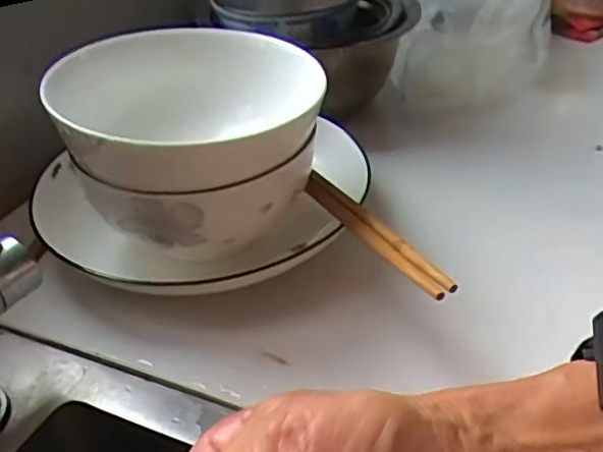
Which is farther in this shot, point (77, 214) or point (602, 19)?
point (602, 19)

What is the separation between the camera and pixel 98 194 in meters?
0.334

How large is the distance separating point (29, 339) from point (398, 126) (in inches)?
12.72

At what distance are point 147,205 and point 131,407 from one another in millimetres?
95

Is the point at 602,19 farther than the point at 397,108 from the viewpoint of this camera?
Yes

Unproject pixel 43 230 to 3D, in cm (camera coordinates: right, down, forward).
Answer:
(-14.1, 0.2, 34.6)

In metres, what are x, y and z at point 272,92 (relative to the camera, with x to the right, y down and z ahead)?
(-0.017, -0.077, 0.367)

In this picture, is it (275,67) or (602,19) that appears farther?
(602,19)

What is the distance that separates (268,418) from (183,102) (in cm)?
21.9

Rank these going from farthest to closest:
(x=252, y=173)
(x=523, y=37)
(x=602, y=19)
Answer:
(x=602, y=19) → (x=523, y=37) → (x=252, y=173)

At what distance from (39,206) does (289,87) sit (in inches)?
6.08

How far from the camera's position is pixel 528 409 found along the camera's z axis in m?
0.232

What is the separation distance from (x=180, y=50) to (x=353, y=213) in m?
0.142

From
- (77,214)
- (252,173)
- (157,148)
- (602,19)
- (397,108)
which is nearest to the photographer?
(157,148)

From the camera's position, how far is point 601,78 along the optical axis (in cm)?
63.3

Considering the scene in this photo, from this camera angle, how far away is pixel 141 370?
1.032 ft

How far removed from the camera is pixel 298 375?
0.304 m

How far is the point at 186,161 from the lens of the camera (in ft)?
0.926

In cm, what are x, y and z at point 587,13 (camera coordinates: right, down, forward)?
(32.0, -23.8, 71.2)

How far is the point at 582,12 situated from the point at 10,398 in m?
0.691

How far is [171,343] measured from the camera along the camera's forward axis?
322 millimetres

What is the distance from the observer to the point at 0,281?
0.277m

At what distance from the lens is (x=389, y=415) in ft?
0.705
